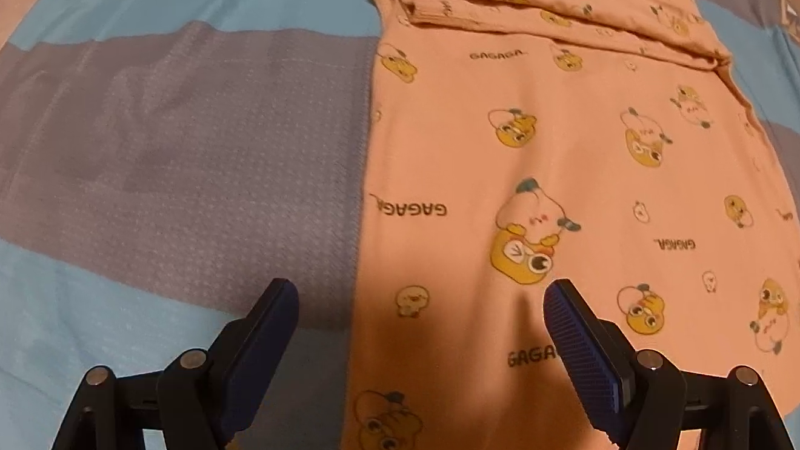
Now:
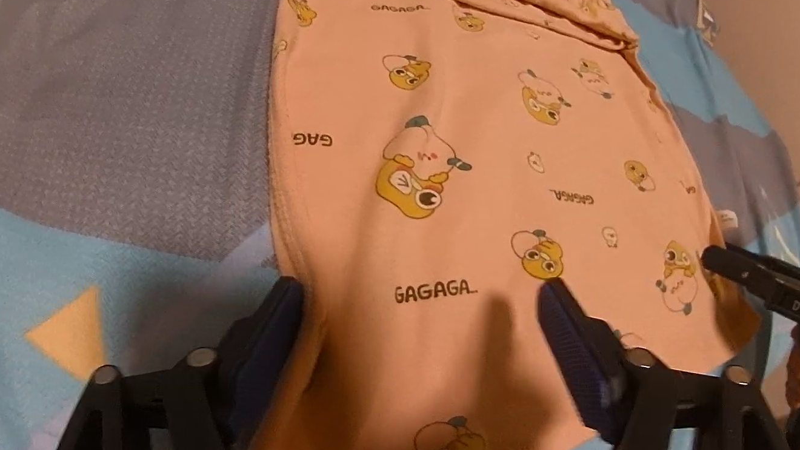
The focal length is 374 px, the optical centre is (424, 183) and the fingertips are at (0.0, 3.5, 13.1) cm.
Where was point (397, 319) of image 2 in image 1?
[508, 382]
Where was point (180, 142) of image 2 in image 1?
[295, 216]
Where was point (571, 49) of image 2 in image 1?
[668, 77]
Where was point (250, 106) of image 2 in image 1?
[361, 177]
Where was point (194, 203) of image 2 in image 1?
[315, 277]
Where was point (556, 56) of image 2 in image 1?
[655, 87]
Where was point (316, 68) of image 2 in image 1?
[424, 131]
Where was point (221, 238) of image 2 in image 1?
[343, 311]
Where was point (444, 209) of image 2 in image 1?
[555, 273]
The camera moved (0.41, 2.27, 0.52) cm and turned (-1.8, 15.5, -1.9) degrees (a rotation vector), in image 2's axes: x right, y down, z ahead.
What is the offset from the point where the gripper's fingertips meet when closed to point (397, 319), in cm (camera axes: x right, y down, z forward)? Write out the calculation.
Same point in image 1: (508, 382)
Lens distortion: too large to triangulate
Estimated depth ~ 12.0 cm
Right of the camera ~ -0.9 cm
Down from the camera ~ 4.6 cm
Offset = (right, down, depth) - fingertips = (-0.9, 4.6, 12.0) - (0.0, 3.5, 13.1) = (-0.9, 1.1, -1.1) cm
If I closed now, would that point be between the fingertips? yes
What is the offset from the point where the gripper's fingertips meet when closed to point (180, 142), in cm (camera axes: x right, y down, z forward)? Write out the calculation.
Same point in image 1: (295, 216)
Lens distortion: too large to triangulate
Estimated depth ~ 12.1 cm
Right of the camera ~ -9.4 cm
Down from the camera ~ -1.6 cm
Offset = (right, down, depth) - fingertips = (-9.4, -1.6, 12.1) - (0.0, 3.5, 13.1) = (-9.4, -5.1, -1.0) cm
If I closed now, would that point be between the fingertips? no
